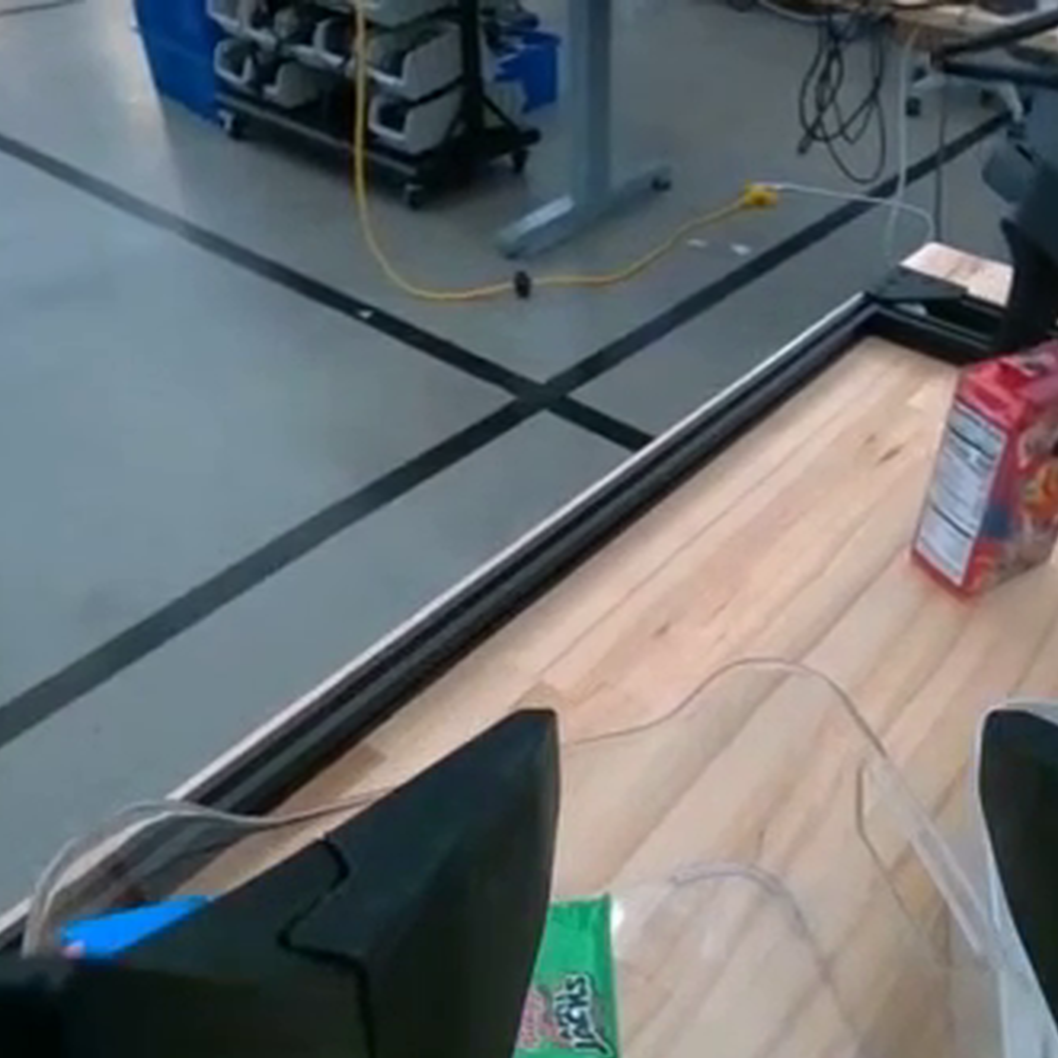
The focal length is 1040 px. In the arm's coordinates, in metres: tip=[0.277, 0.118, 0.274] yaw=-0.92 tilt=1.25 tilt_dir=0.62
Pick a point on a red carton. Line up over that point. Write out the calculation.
Red carton: pixel (1005, 484)
Going straight down, the gripper lands: below the picture
Offset right in the picture: about 0.157 m
Offset up in the picture: about 0.347 m
Picture right, in the arm's axes = (cos(yaw), sin(yaw)) = (cos(-0.92), sin(-0.92)) = (0.606, -0.796)
Picture up, in the arm's axes = (-sin(yaw), cos(yaw)) = (0.796, 0.606)
Move = offset right * picture right + offset up * picture up = 0.157 * (0.606, -0.796) + 0.347 * (0.796, 0.606) = (0.371, 0.085) m
Goal = tip + move = (0.277, 0.118) + (0.371, 0.085) = (0.648, 0.203) m
Length of the move = sqrt(0.371^2 + 0.085^2) = 0.381 m
Already lined up (within 0.02 m)? 0.381 >= 0.02, so no
